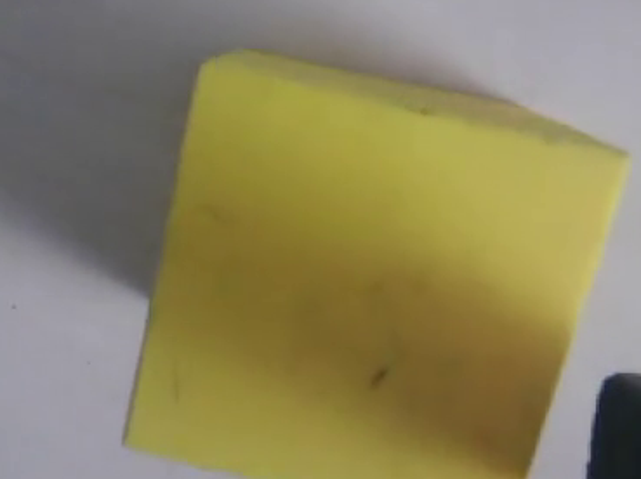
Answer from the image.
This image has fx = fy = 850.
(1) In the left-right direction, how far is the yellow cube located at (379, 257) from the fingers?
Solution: right 1.8 cm
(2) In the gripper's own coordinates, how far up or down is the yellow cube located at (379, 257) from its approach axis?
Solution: up 2.5 cm
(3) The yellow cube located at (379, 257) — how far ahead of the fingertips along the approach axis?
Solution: 0.9 cm
